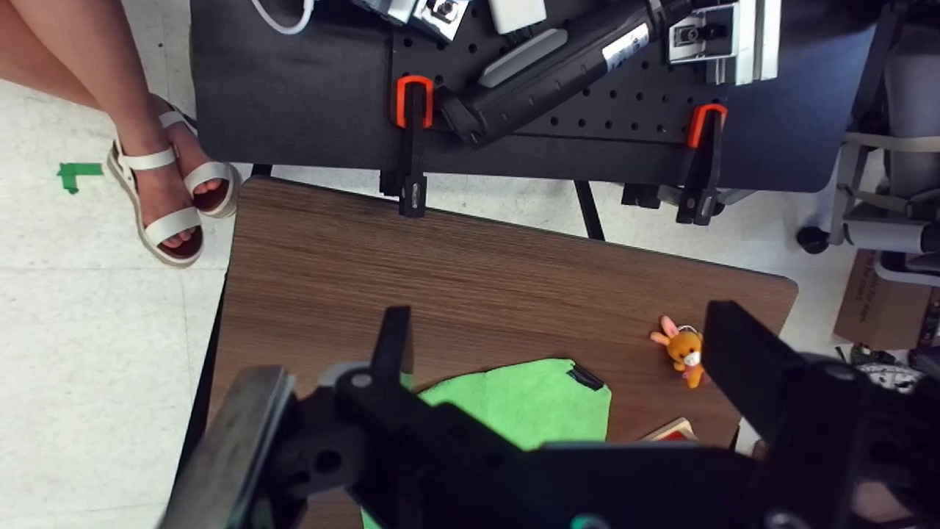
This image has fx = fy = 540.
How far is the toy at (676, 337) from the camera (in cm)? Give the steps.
Real span ~ 7.9 cm
Endpoints: (661, 317), (703, 372)
Span in pixels = sqrt((703 - 661)**2 + (372 - 317)**2) = 69 px
Depth = focal length * real span / span in pixels = 540 * 7.9 / 69 = 61.8 cm
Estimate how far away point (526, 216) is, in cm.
134.3
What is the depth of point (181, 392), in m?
1.327
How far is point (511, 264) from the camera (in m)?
0.569
